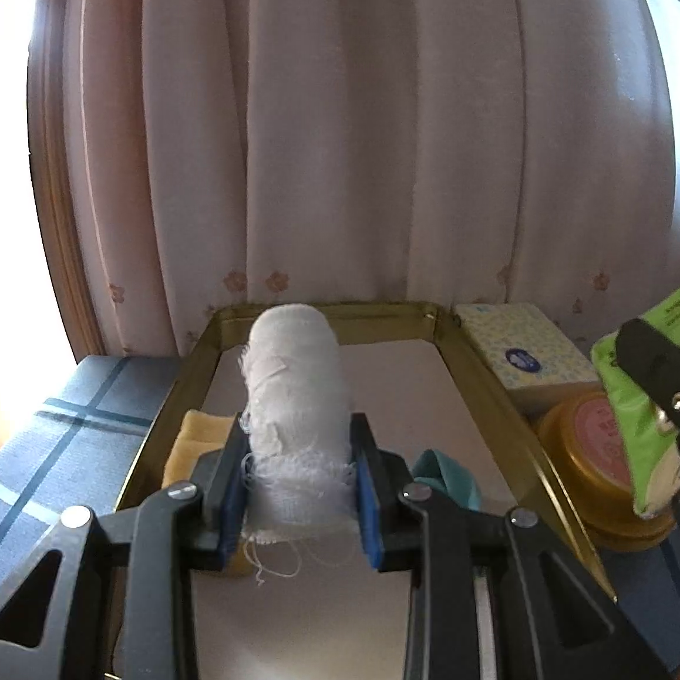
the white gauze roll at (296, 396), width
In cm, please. Best guess: 3.4 cm.
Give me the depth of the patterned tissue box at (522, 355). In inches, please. About 8.4 in from the camera.
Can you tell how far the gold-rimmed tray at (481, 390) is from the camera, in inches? Looks like 8.5 in.
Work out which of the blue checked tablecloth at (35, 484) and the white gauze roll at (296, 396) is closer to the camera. The white gauze roll is nearer the lens.
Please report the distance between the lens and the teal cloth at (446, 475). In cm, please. The camera is 15.4 cm from the teal cloth at (446, 475).
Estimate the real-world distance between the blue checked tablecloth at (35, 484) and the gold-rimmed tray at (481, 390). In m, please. Around 0.314 m, point to point.
